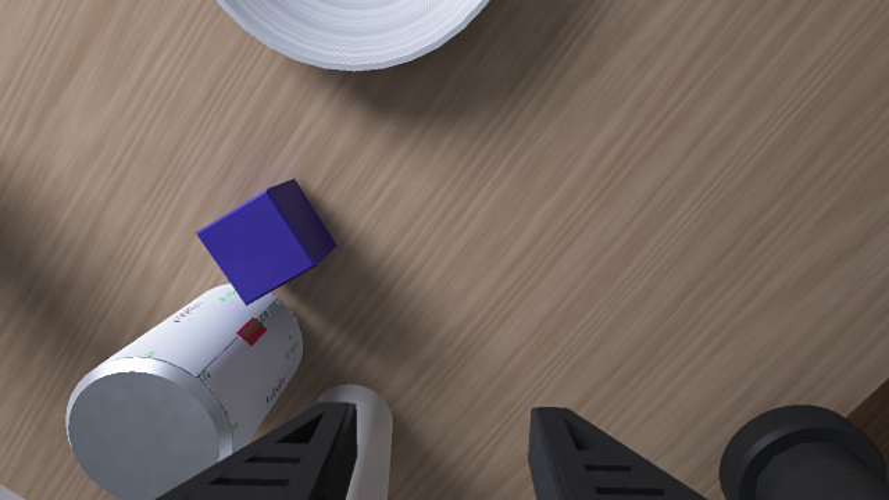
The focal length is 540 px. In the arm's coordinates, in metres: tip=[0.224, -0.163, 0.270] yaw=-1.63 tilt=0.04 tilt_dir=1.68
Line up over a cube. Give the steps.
Cube: at (267, 240)
Where the gripper would land: (462, 204)
Error right in the image ≈ -0.098 m
Error up in the image ≈ -0.014 m
Image right, in the arm's axes = (cos(yaw), sin(yaw)) = (cos(-1.63), sin(-1.63)) = (-0.059, -0.998)
Image up, in the arm's axes = (-sin(yaw), cos(yaw)) = (0.998, -0.059)
Move = error right × image right + error up × image up = -0.098 × (-0.059, -0.998) + (-0.014) × (0.998, -0.059) = (-0.008, 0.099) m
New position = tip + move = (0.224, -0.163) + (-0.008, 0.099) = (0.216, -0.064) m
Distance to move = √((-0.008)² + 0.099²) = 0.099 m
Already lined up (within 0.02 m)? 0.099 ≥ 0.02, so no
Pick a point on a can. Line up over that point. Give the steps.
Can: at (184, 393)
Where the gripper would land: (462, 204)
Error right in the image ≈ -0.113 m
Error up in the image ≈ -0.064 m
Image right, in the arm's axes = (cos(yaw), sin(yaw)) = (cos(-1.63), sin(-1.63)) = (-0.059, -0.998)
Image up, in the arm's axes = (-sin(yaw), cos(yaw)) = (0.998, -0.059)
Move = error right × image right + error up × image up = -0.113 × (-0.059, -0.998) + (-0.064) × (0.998, -0.059) = (-0.057, 0.117) m
New position = tip + move = (0.224, -0.163) + (-0.057, 0.117) = (0.167, -0.046) m
Distance to move = √((-0.057)² + 0.117²) = 0.130 m
Already lined up (within 0.02 m)? 0.130 ≥ 0.02, so no
